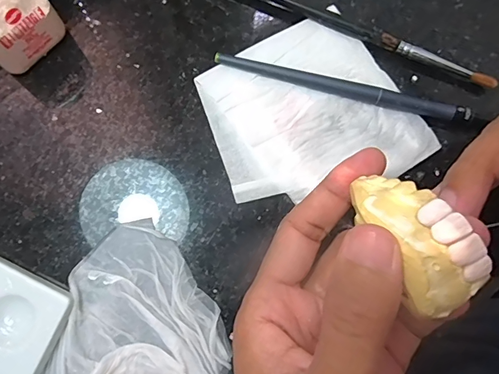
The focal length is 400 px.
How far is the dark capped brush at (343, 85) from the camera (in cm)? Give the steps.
Edges: (213, 58), (473, 118)
Real size parallel to the image plane ≈ 13.6 cm
Apparent size = √((473 - 213)² + (118 - 58)²) = 267 px
Distance = focal length · real size / apparent size = 400 · 13.6 / 267 = 20.4 cm
